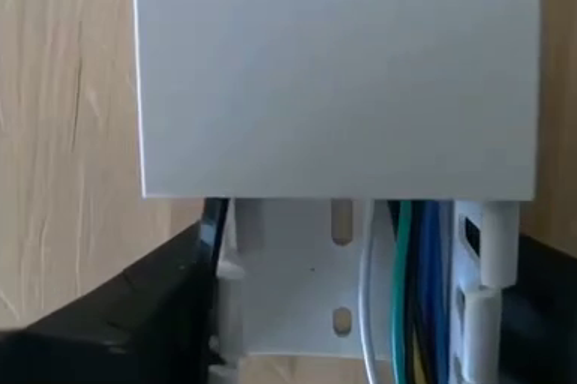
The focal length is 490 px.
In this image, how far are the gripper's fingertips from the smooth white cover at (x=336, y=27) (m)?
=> 0.060 meters.
